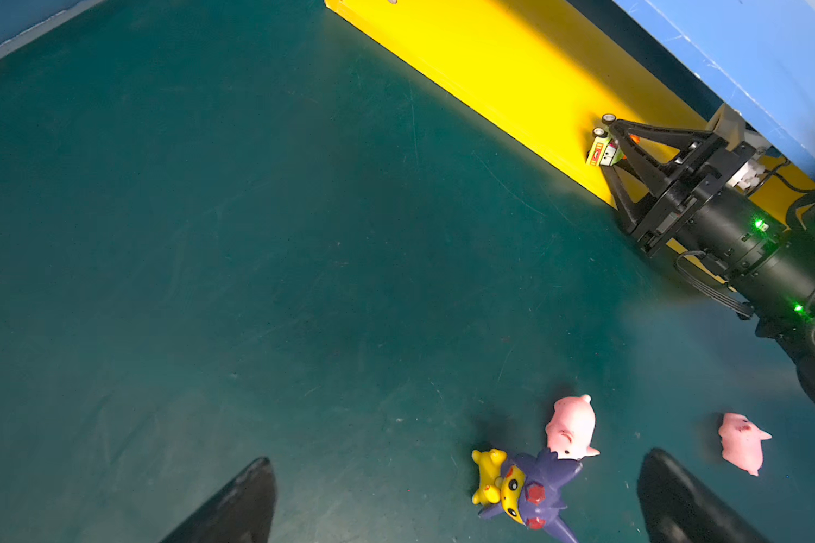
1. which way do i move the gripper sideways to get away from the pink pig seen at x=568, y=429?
left
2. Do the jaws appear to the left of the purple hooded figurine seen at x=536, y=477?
Yep
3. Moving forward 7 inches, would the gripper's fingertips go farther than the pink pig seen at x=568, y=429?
Yep
